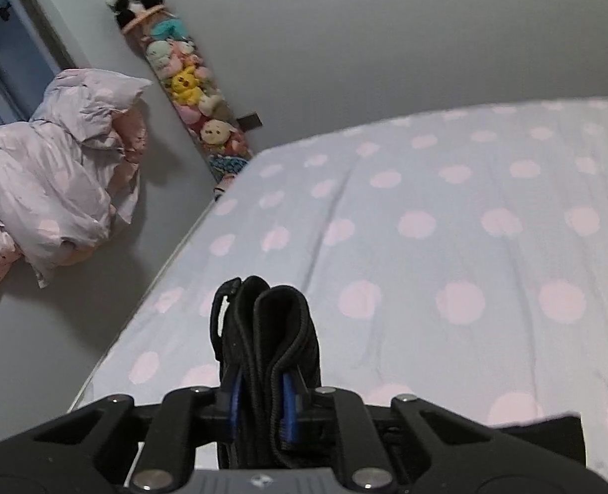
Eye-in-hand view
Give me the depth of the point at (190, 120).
183 centimetres

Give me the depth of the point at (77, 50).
132 centimetres

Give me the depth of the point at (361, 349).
47 centimetres

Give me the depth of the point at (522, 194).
57 centimetres

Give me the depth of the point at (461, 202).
62 centimetres

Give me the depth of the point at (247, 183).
102 centimetres

